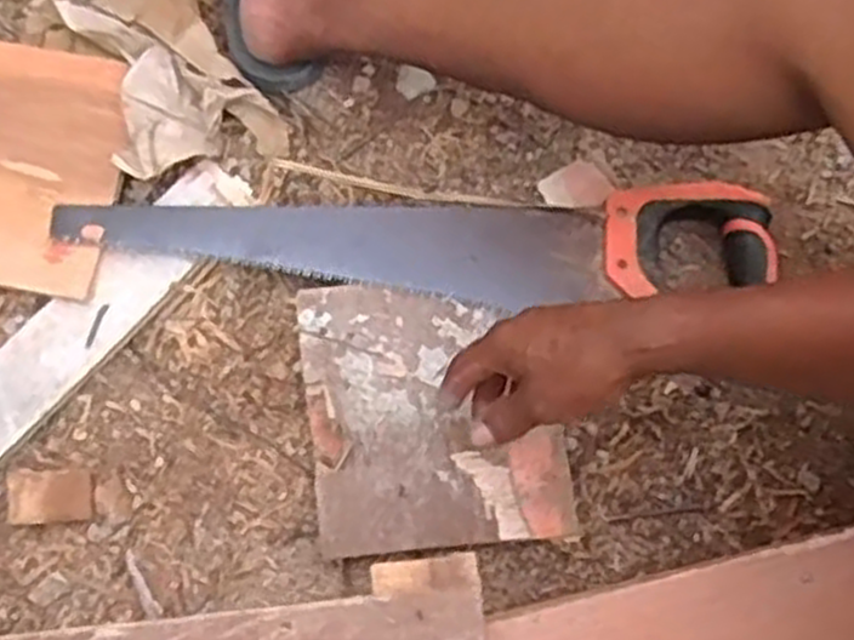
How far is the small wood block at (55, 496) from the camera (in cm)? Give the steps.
Opposite edges: (7, 498), (94, 495)
True size ≈ 6.1 cm
Size in pixels = √((94 − 7)² + (498 − 495)²) = 87 px
Focal length ≈ 960 px
Depth = focal length × true size ÷ size in pixels = 960 × 6.1 ÷ 87 = 67.3 cm
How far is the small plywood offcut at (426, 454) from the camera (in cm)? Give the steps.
Opposite edges: (309, 431), (563, 433)
True size ≈ 18.1 cm
Size in pixels = √((563 − 309)² + (433 − 431)²) = 254 px
Depth = focal length × true size ÷ size in pixels = 960 × 18.1 ÷ 254 = 68.4 cm
